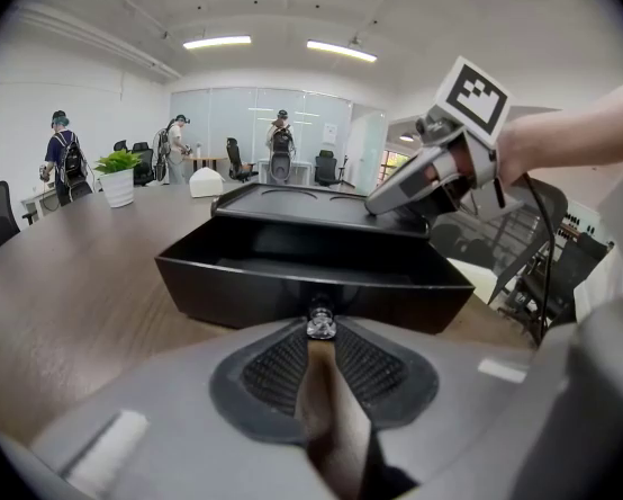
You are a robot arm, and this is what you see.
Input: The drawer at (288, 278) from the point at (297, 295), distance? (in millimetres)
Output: 15mm
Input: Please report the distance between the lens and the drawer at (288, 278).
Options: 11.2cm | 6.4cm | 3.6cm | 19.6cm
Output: 11.2cm
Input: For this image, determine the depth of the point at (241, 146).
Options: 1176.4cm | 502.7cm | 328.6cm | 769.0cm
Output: 328.6cm
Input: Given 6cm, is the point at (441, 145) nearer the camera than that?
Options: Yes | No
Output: No
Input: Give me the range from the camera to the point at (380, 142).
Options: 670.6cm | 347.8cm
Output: 347.8cm
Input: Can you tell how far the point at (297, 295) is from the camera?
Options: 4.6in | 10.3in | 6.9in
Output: 4.6in
